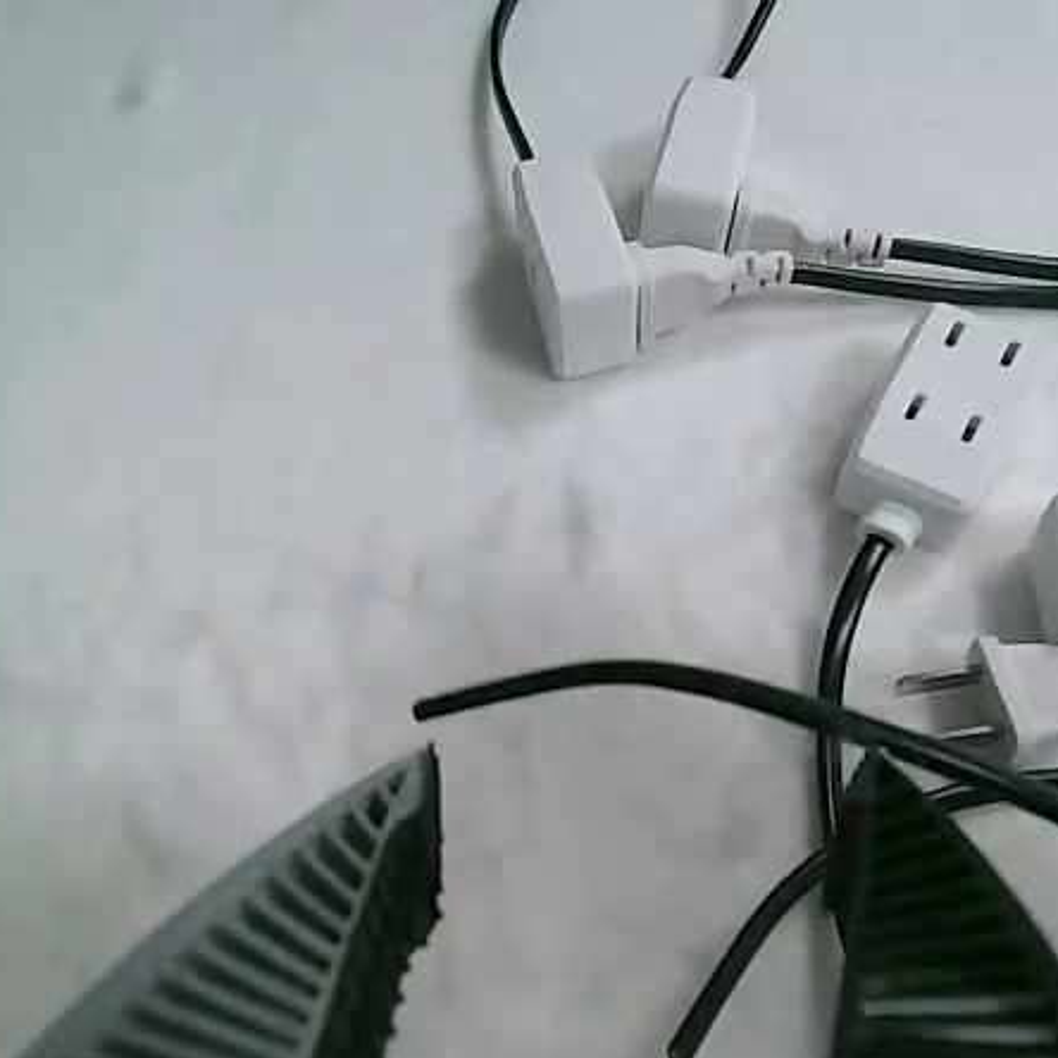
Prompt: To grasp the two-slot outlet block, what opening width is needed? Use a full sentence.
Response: The two-slot outlet block measures 2.8 cm across.

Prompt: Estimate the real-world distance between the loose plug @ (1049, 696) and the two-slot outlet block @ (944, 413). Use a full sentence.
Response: As the crow flies, the loose plug to the two-slot outlet block is 6.1 cm.

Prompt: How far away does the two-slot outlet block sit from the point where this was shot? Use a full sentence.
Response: The range from the camera to the two-slot outlet block is 22.2 cm.

